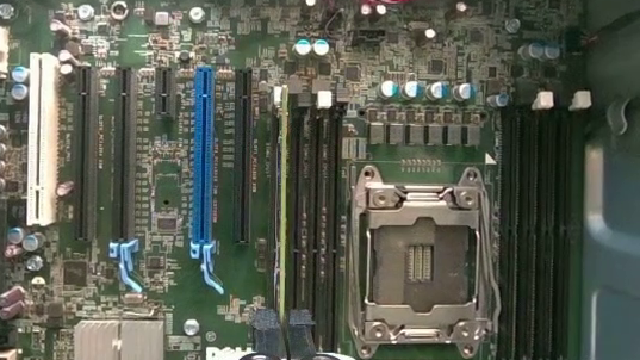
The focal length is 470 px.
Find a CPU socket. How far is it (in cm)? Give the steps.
Position in the image: (418, 266)
Endpoints: (420, 185), (420, 342)
Apparent span = 342 - 185 = 157 px
Actual span: about 8.3 cm
Depth = focal length * actual span / apparent span = 470 * 8.3 / 157 = 24.8 cm
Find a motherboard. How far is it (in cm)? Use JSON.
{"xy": [217, 156], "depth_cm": 24.7}
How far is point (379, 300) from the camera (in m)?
0.247
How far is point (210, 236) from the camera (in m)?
0.241
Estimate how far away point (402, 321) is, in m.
0.245
